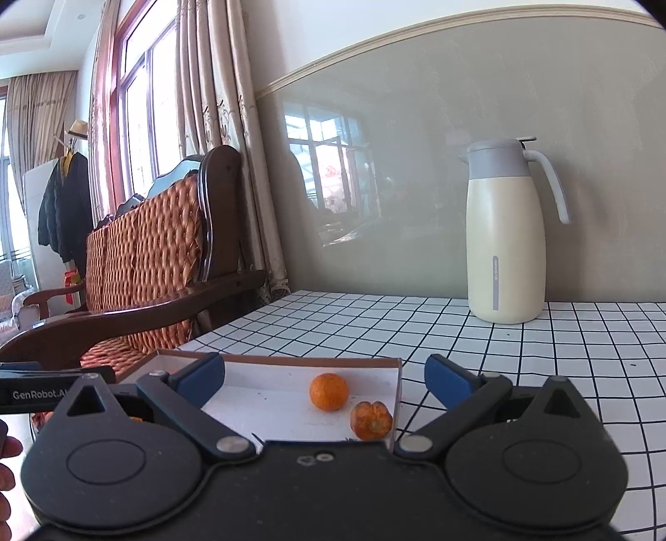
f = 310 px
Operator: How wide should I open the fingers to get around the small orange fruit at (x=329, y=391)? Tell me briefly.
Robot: I'd say 3.9 cm.
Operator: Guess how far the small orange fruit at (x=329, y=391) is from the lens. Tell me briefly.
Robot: About 29.3 cm.
